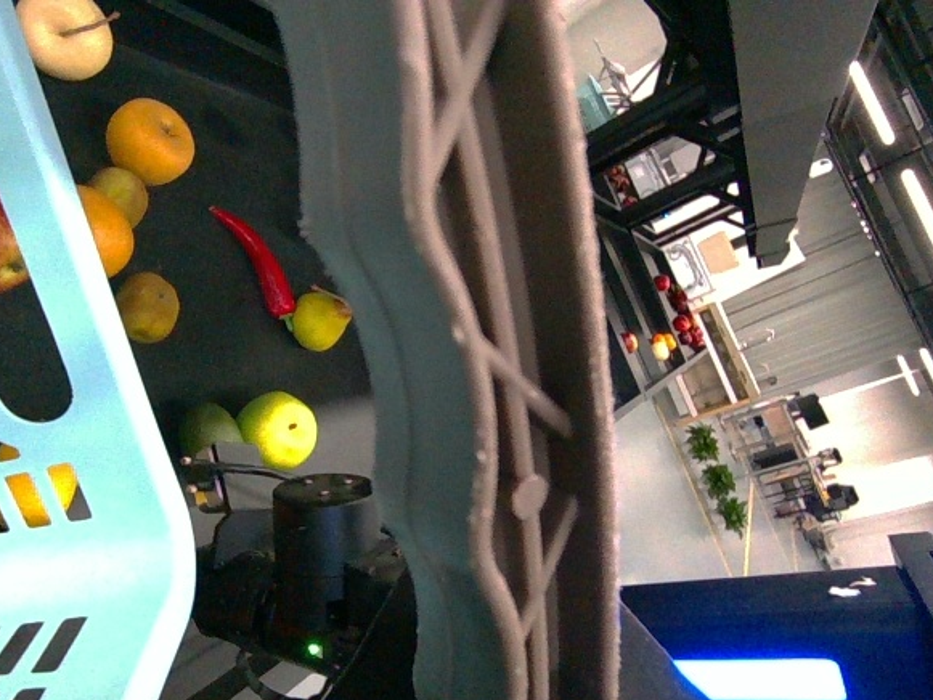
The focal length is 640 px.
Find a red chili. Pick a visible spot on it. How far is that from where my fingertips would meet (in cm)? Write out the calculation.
Where the fingertips would meet: at (482, 526), depth ~ 10.2 cm
Red chili: at (265, 273), depth ~ 73.7 cm
Ahead = object depth - fingertip depth = 73.7 - 10.2 = 63.5 cm
Right of the fingertips ~ -19.4 cm
Down from the fingertips ~ -15.8 cm
Distance = sqrt(ahead**2 + right**2 + down**2) = sqrt(63.5**2 + (-19.4)**2 + (-15.8)**2) = 68.3 cm
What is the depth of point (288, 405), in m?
0.62
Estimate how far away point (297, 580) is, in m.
0.33
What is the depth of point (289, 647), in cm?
33.5
